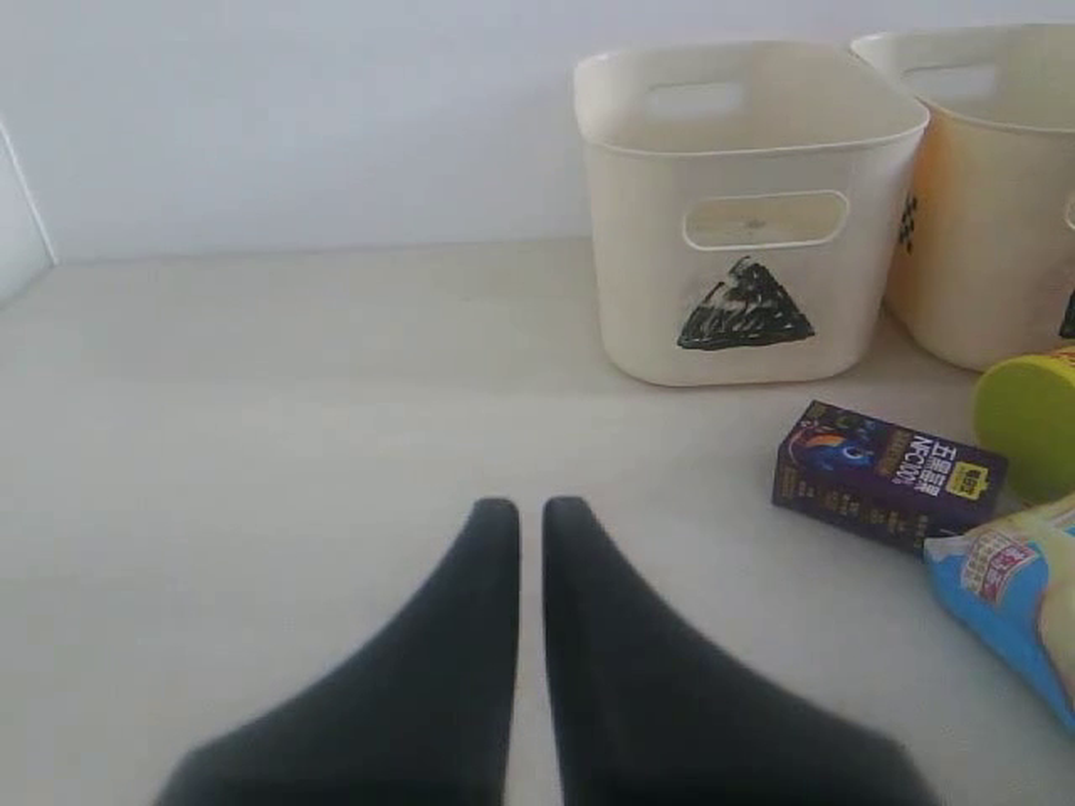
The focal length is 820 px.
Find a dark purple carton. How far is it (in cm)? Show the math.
Position in the image: (897, 486)
Edges: (870, 537), (903, 426)
Apparent size = √((903 − 870)² + (537 − 426)²) = 116 px
Physical size ≈ 5.5 cm
Depth = focal length × physical size ÷ apparent size = 820 × 5.5 ÷ 116 = 38.9 cm
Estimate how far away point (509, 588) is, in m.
0.09
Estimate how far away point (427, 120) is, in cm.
65.2
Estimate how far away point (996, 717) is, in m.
0.30
